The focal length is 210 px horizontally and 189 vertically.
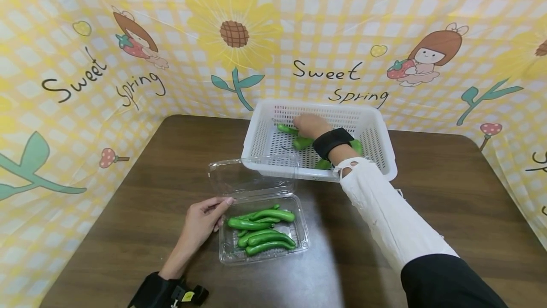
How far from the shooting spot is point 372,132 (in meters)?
0.576

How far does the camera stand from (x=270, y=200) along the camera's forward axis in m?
0.490

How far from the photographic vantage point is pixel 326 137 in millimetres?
431

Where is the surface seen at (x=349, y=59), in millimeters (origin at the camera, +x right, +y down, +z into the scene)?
(146, -229, 452)

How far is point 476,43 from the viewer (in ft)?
1.349

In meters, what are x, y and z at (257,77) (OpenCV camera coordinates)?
(-0.061, -0.213, 0.523)

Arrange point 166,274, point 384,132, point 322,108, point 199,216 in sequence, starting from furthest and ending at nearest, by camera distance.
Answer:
point 322,108 > point 384,132 > point 199,216 > point 166,274

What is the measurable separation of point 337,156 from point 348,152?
0.85 inches

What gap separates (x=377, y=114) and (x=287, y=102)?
10.00 inches

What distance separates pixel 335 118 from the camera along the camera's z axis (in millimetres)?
632

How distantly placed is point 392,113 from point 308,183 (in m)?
0.353

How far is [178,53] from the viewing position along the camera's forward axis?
0.461m

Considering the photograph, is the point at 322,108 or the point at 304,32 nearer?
the point at 304,32

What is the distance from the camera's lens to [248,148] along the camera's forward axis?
483 mm

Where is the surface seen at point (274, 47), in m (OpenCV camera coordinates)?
(-0.016, -0.249, 0.439)

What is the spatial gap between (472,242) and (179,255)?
60.6 centimetres

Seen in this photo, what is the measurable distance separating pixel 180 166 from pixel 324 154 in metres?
0.402

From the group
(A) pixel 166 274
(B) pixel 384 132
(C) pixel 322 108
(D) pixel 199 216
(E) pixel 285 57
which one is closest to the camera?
(A) pixel 166 274

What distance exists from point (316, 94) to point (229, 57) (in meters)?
0.243

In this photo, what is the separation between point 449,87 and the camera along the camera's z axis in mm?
506

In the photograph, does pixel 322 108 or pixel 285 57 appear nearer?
pixel 285 57

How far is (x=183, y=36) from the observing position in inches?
16.72
